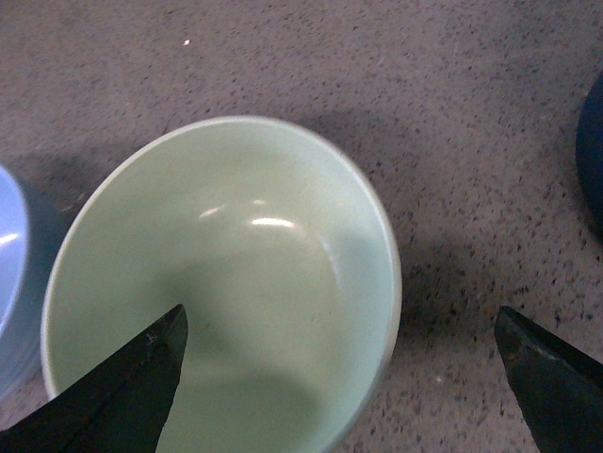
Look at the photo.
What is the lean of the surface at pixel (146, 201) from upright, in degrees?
7
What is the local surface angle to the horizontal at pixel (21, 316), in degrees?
75
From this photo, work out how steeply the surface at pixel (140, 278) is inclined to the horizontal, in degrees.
78
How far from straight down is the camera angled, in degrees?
23
